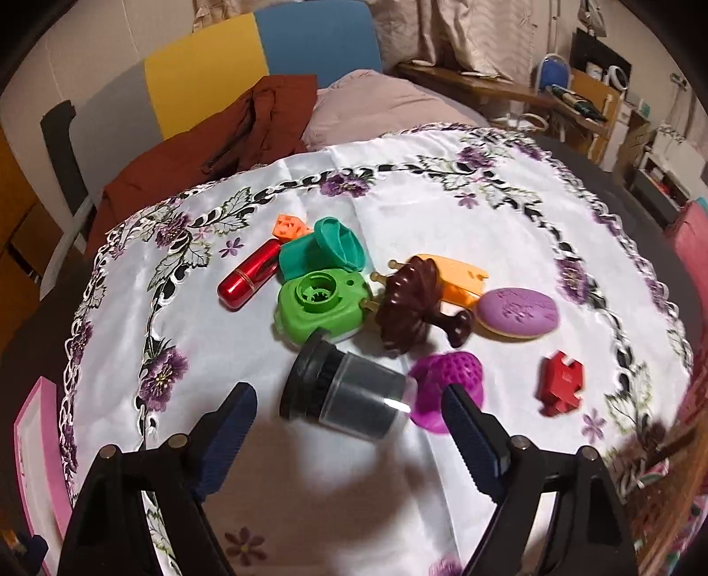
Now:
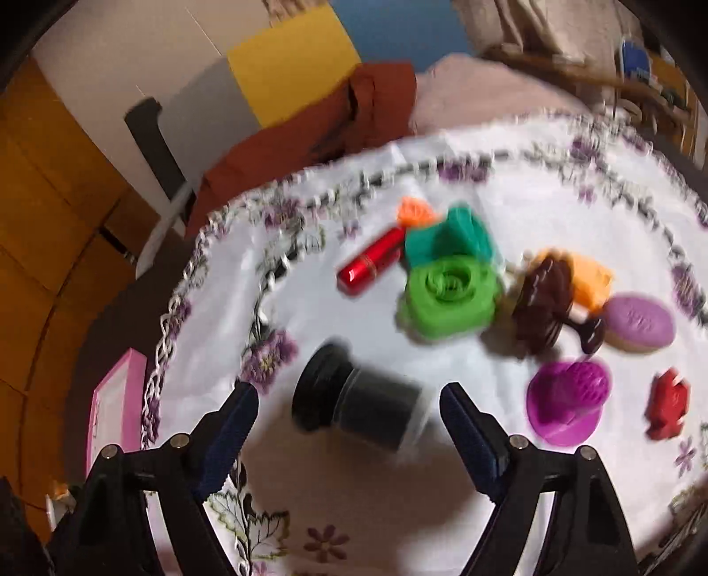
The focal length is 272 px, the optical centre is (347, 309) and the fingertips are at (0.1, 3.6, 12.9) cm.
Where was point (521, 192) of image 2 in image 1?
[400, 203]
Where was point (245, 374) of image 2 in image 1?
[144, 392]
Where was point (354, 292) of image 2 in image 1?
[234, 306]
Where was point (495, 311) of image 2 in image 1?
[363, 315]
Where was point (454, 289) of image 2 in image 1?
[322, 298]
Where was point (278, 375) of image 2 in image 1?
[172, 390]
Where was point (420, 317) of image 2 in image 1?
[291, 326]
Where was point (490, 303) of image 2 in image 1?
[356, 308]
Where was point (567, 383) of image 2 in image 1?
[437, 375]
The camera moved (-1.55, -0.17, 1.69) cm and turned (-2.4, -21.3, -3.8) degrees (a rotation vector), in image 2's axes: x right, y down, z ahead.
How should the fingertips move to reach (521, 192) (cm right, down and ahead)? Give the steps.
Match in image 1: (400, 203)
Lens distortion: too large to triangulate
Estimated depth ~ 21.7 cm
Right of the camera ~ 17.7 cm
Down from the camera ~ -11.9 cm
From the fingertips = (right, down, depth) - fingertips = (17.7, -11.9, 21.7) - (0.1, 3.6, 12.9) = (17.6, -15.5, 8.8) cm
Between the fingers? no
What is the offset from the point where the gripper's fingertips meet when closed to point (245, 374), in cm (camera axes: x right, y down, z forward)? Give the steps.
Match in image 1: (144, 392)
Lens distortion: too large to triangulate
Estimated depth ~ 22.1 cm
Right of the camera ~ -8.9 cm
Down from the camera ~ 5.7 cm
From the fingertips = (right, down, depth) - fingertips = (-8.9, 5.7, 22.1) - (0.1, 3.6, 12.9) = (-9.0, 2.1, 9.2) cm
Between the fingers? no
